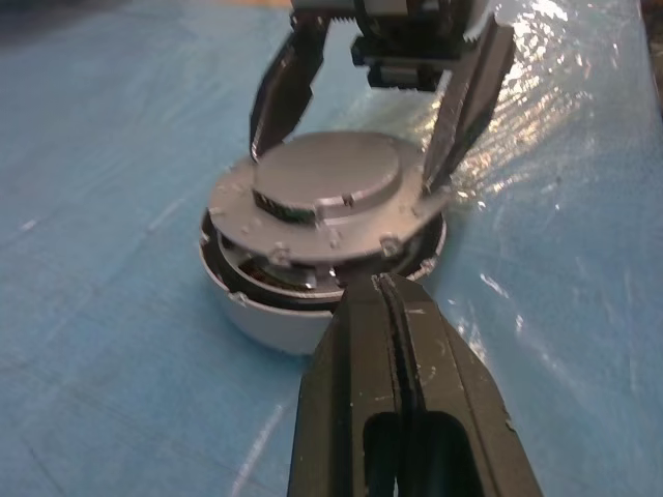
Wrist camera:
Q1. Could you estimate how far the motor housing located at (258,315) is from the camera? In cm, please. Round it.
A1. I'd estimate 13 cm.

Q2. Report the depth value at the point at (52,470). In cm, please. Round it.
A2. 13 cm or so.

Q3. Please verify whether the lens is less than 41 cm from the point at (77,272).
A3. Yes.

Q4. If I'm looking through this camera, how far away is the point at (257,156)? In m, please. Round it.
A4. I'd estimate 0.17 m.

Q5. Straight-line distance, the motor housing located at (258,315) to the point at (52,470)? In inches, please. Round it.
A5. Best guess: 3 in.

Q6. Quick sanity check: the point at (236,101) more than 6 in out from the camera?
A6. Yes.

